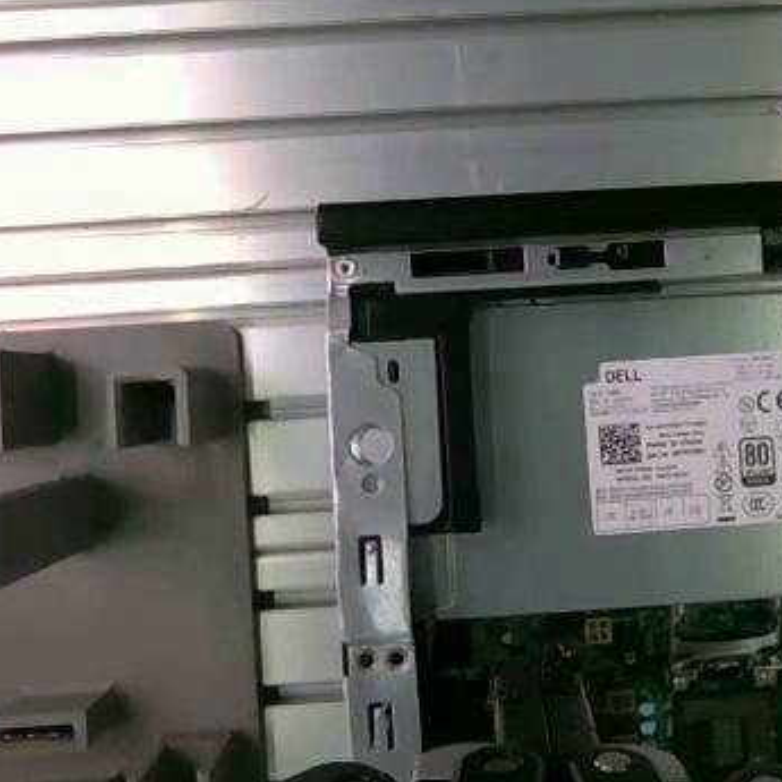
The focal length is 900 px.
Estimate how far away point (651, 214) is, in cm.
21.4
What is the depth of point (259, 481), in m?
0.378
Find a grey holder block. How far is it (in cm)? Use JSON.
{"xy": [157, 409], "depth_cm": 35.8}
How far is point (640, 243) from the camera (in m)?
0.215
